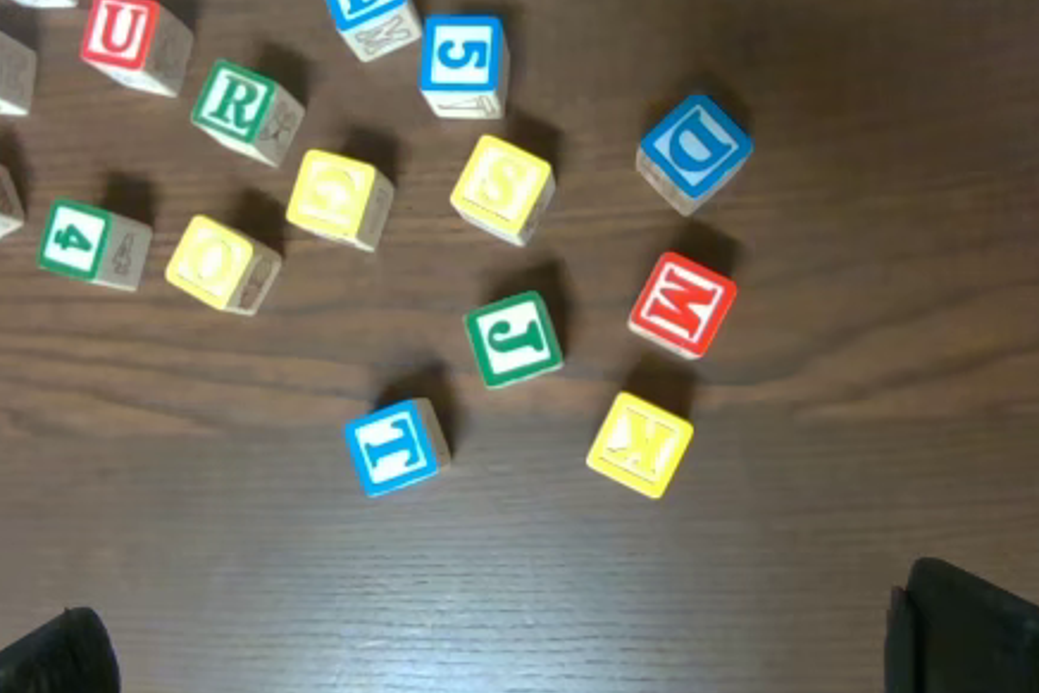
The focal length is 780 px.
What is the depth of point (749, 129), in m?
0.309
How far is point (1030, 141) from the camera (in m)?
0.293
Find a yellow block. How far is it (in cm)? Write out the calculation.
Position in the image: (644, 434)
Opposite edges: (602, 426), (678, 464)
Apparent size = √((678 - 602)² + (464 - 426)²) = 85 px
Physical size ≈ 3.1 cm
Distance from the camera = focal length × physical size / apparent size = 780 × 3.1 / 85 = 28.4 cm
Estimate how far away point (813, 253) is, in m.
0.304
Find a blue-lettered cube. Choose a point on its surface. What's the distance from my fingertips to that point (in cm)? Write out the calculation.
Where the fingertips would meet: pixel (479, 651), depth ≈ 9.5 cm
Blue-lettered cube: pixel (697, 146), depth ≈ 28.2 cm
Ahead = object depth - fingertip depth = 28.2 - 9.5 = 18.7 cm
Right of the fingertips ≈ 7.9 cm
Down from the fingertips ≈ -11.6 cm
Distance = √(ahead² + right² + down²) = √(18.7² + 7.9² + (-11.6)²) = 23.4 cm
